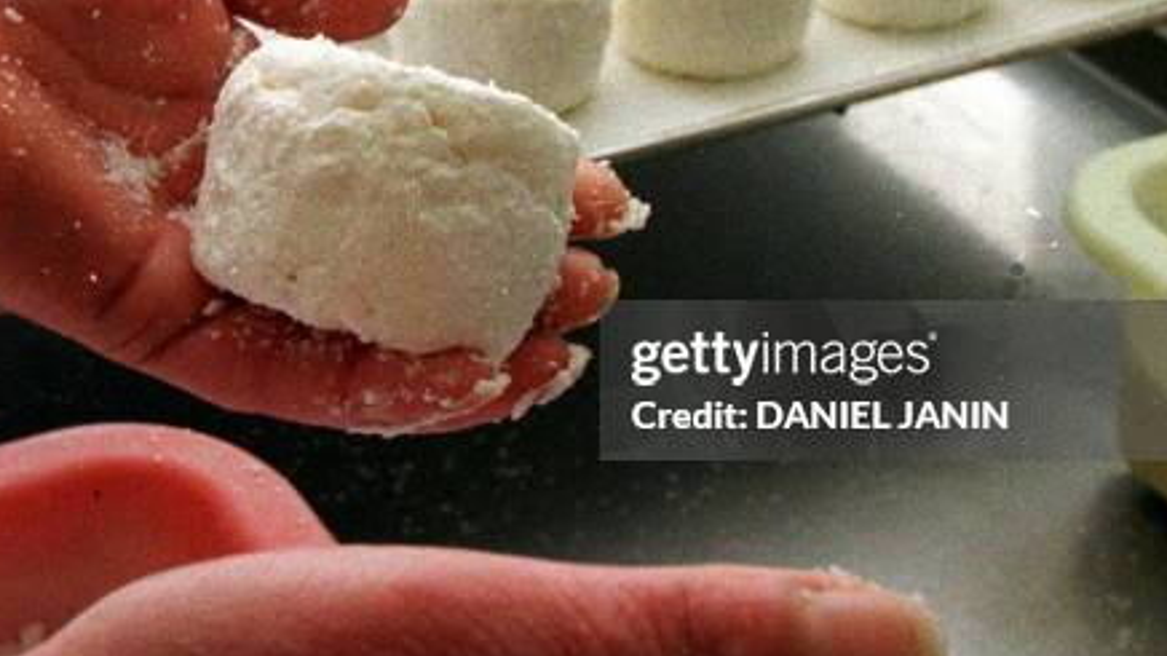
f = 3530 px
> How about the salted cheese round seen at <384, 199>, does it exceed 10 cm across? Return a boolean.
false
